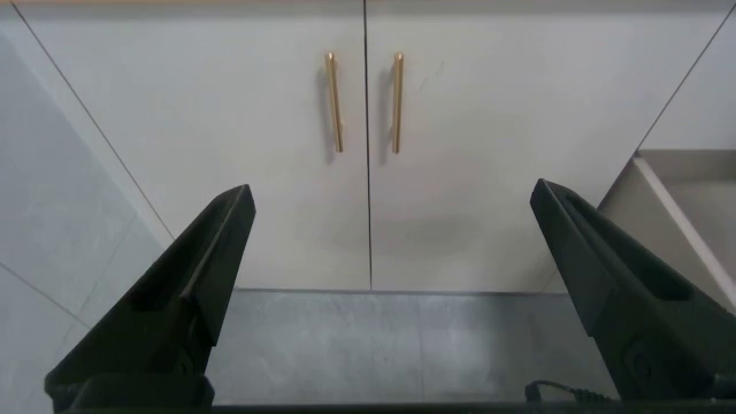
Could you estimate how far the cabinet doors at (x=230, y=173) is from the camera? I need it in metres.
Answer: 0.637 m
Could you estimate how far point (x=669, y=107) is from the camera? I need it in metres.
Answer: 0.527 m
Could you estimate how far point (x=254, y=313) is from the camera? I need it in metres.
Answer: 1.045 m
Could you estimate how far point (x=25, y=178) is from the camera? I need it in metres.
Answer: 0.494 m
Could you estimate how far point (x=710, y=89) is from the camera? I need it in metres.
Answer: 0.506 m
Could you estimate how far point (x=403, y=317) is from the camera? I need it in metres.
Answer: 1.030 m
